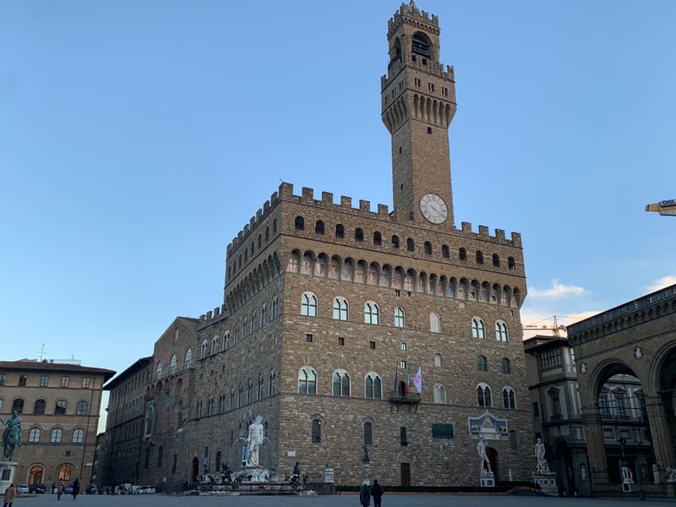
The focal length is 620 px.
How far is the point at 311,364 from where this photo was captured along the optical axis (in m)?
38.6

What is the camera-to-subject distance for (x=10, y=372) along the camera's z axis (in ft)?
200

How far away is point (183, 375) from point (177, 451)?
21.0 feet

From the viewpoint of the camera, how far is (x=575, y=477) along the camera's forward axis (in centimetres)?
4678

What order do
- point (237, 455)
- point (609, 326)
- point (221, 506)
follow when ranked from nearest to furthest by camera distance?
point (221, 506)
point (609, 326)
point (237, 455)

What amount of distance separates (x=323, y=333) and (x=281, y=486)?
10.4 metres

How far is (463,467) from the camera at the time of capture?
4091 centimetres

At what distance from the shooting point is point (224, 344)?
4972 cm

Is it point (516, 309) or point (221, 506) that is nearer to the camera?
point (221, 506)

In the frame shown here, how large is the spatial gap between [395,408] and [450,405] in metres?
4.38

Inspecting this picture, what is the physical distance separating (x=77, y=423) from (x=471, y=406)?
132ft

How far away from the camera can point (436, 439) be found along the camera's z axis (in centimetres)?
4066

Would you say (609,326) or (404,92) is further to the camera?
(404,92)

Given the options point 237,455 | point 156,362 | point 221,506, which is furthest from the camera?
point 156,362

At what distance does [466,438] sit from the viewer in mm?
41719

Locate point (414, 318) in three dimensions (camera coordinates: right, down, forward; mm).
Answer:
(5325, 4501, 43000)

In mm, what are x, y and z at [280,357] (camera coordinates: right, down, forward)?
(-3568, 6433, 38062)

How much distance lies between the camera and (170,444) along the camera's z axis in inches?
2104

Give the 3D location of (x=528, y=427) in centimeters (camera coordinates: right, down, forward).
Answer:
(1361, 1240, 4409)

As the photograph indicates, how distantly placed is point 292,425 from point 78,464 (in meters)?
34.1

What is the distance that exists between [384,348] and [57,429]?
3791 cm

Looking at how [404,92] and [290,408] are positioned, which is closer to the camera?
[290,408]

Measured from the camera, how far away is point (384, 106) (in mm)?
51062
